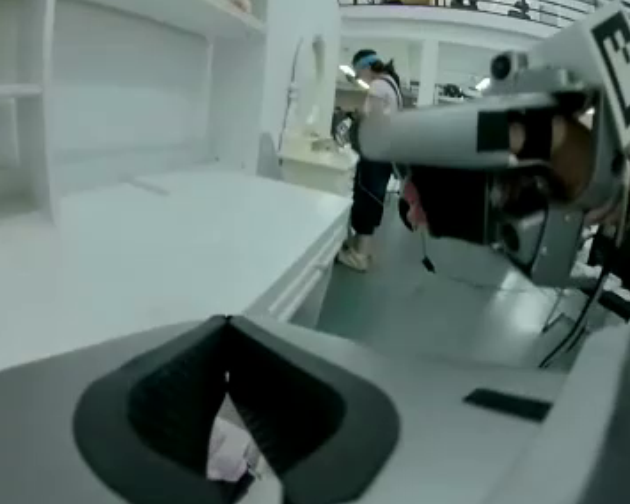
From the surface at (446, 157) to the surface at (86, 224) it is 0.535 m.
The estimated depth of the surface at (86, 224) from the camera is 0.372 m.
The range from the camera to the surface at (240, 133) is 0.866 m.
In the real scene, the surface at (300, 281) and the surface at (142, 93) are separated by 0.682 m, point to point.
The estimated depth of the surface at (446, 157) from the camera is 0.123 m.
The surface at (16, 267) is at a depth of 0.227 m.
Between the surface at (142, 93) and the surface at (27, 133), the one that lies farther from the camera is the surface at (142, 93).
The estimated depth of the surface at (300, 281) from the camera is 0.536 m.
